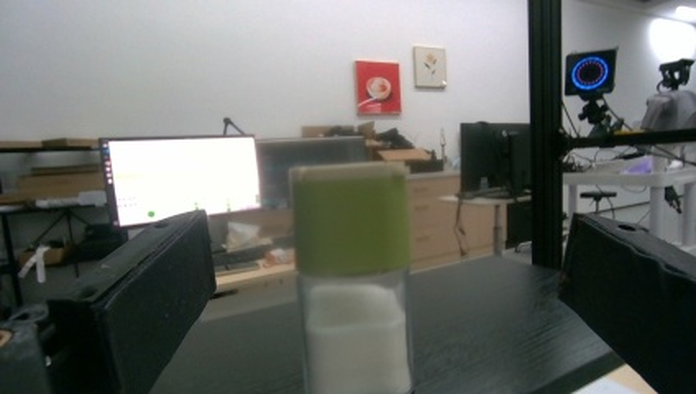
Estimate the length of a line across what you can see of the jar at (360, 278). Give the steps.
Actual size: about 5.5 cm
Opposite edges: (297, 280), (405, 277)
Apparent size = sqrt((405 - 297)^2 + (280 - 277)^2) = 108 px
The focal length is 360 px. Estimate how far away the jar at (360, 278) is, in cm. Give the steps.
Depth = focal length * actual size / apparent size = 360 * 5.5 / 108 = 18.3 cm
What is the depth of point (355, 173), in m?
0.17
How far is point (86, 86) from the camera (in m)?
2.46
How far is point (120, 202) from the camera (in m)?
1.36
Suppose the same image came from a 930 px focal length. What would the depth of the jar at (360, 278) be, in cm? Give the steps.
Depth = focal length * actual size / apparent size = 930 * 5.5 / 108 = 47.4 cm
